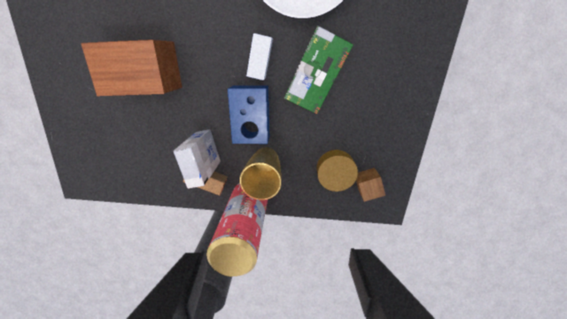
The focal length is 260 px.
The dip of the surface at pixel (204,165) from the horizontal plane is 90 degrees.
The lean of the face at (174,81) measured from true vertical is 0 degrees.
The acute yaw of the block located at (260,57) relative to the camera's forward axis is 8 degrees.
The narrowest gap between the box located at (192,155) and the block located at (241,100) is 0.033 meters.
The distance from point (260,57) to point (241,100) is 0.054 meters.
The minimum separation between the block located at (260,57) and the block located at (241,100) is 0.009 meters.
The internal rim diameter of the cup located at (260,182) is 0.046 meters.
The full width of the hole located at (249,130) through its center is 0.023 meters.
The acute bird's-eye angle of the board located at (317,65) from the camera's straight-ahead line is 20 degrees.
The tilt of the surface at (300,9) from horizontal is 48 degrees.
